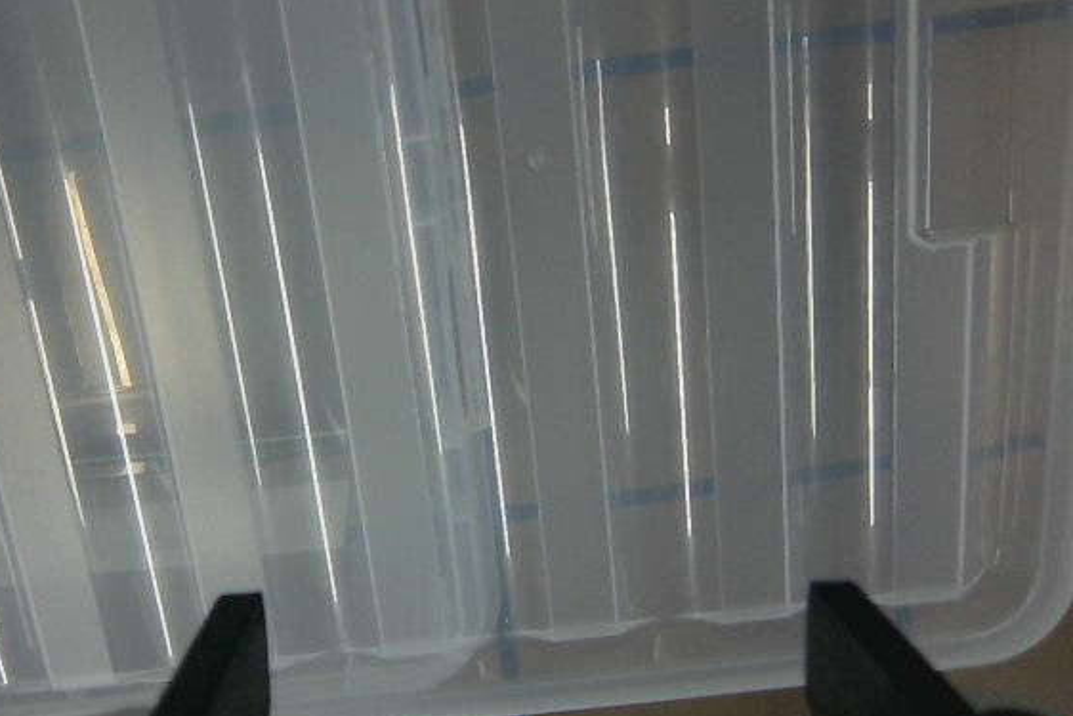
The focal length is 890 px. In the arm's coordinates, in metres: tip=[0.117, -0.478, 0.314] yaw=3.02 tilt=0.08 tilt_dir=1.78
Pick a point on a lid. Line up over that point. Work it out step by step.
Lid: at (506, 249)
Spot straight below the gripper: (490, 379)
Gap right in the picture ≈ 0.006 m
Gap up in the picture ≈ 0.045 m
Picture right, in the arm's axes = (cos(yaw), sin(yaw)) = (cos(3.02), sin(3.02)) = (-0.993, 0.121)
Picture up, in the arm's axes = (-sin(yaw), cos(yaw)) = (-0.121, -0.993)
Move = gap right × picture right + gap up × picture up = 0.006 × (-0.993, 0.121) + 0.045 × (-0.121, -0.993) = (-0.011, -0.044) m
Target = tip + move = (0.117, -0.478) + (-0.011, -0.044) = (0.106, -0.522) m
Distance to move = √((-0.011)² + (-0.044)²) = 0.045 m
Lined up to begin with (within 0.02 m)? 0.045 ≥ 0.02, so no
